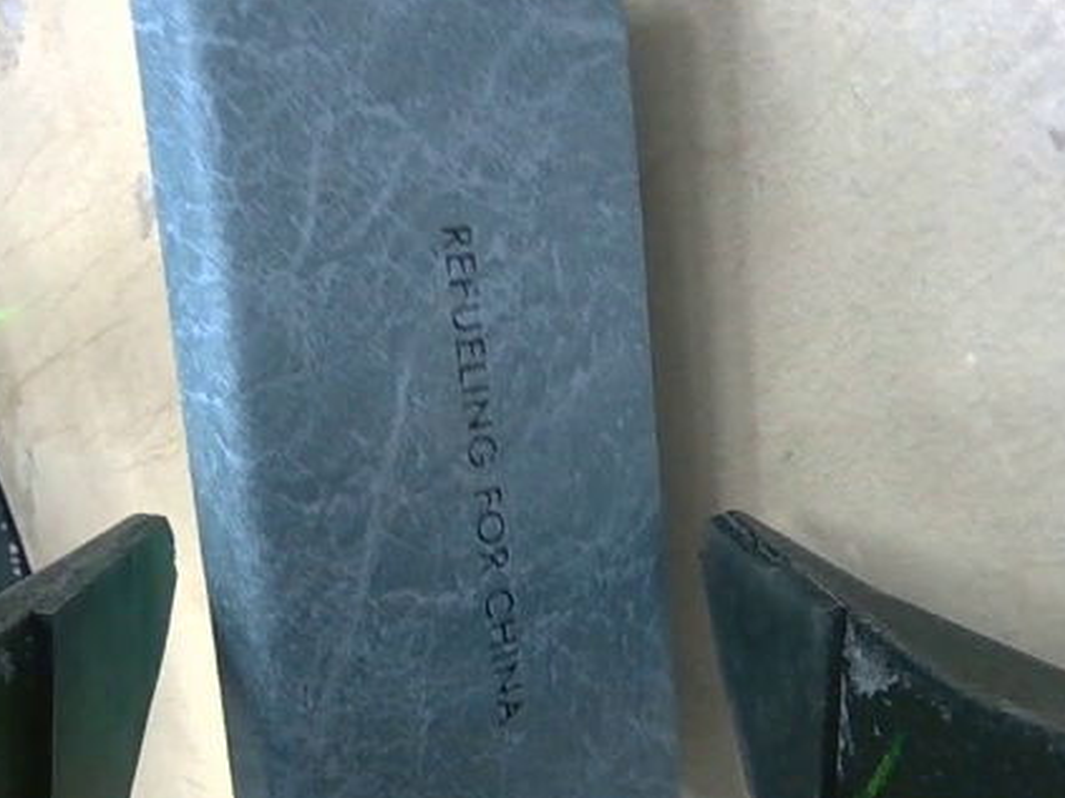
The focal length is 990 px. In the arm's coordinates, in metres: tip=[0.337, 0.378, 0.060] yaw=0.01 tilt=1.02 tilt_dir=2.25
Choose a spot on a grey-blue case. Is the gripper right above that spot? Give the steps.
Grey-blue case: pixel (386, 59)
Going straight down, the gripper lands at: (437, 531)
Error right in the picture ≈ 0.011 m, after correcting for the viewing angle (in raw pixels, the point is left of the landing spot)
Error up in the picture ≈ 0.064 m
Picture right, in the arm's axes = (cos(yaw), sin(yaw)) = (cos(0.01), sin(0.01)) = (1.000, 0.010)
Picture up, in the arm's axes = (-sin(yaw), cos(yaw)) = (-0.010, 1.000)
Move = error right · picture right + error up · picture up = 0.011 · (1.000, 0.010) + 0.064 · (-0.010, 1.000) = (0.010, 0.064) m
Target = tip + move = (0.337, 0.378) + (0.010, 0.064) = (0.347, 0.442) m
Distance to move = √(0.010² + 0.064²) = 0.065 m
Lined up (within 0.02 m)? 0.065 ≥ 0.02, so no
